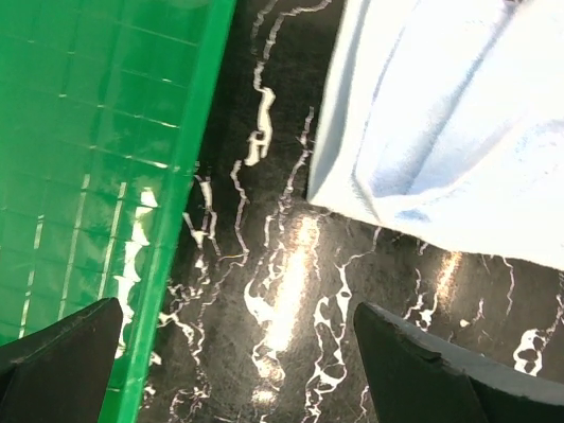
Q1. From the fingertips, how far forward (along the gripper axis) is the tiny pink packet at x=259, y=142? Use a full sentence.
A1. The camera can't see the tiny pink packet from here.

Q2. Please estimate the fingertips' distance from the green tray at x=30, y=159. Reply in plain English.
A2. Straight-line range from the fingertips to the green tray at x=30, y=159: 21.1cm.

